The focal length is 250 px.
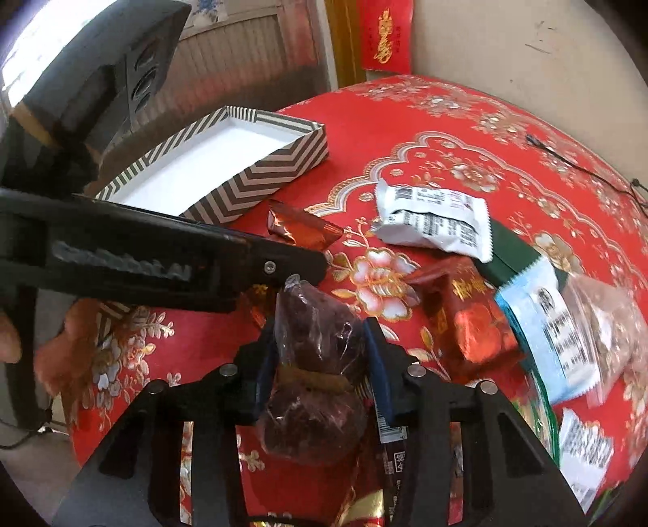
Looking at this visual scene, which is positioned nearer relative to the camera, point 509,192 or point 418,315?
point 418,315

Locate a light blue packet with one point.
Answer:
(547, 333)

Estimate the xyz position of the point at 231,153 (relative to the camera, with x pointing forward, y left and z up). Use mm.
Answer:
(271, 110, 138)

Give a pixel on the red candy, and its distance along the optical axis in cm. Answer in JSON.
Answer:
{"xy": [304, 229], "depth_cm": 14.2}

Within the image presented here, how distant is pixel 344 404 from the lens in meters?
0.086

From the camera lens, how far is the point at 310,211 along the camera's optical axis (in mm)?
190

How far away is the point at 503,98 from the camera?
0.340m

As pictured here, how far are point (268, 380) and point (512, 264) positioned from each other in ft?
0.499

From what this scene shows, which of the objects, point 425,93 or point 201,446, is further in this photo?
point 425,93

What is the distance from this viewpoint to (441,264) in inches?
4.94

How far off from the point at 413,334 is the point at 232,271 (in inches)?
4.00

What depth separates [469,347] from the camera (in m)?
0.093

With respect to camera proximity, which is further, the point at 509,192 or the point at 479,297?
the point at 509,192

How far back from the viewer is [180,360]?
0.436ft

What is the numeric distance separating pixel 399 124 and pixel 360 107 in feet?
0.270

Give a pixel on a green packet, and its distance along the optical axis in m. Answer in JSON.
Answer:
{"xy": [510, 251], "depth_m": 0.129}

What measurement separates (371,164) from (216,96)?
440 mm

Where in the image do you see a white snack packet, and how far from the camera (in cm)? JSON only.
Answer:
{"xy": [433, 219], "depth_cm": 14.0}

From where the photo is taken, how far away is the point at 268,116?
0.250 m

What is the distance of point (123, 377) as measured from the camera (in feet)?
0.418

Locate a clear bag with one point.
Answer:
[604,308]

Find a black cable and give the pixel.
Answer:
[583, 170]

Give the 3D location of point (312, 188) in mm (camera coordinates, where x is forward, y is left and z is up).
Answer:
(207, 7, 66)
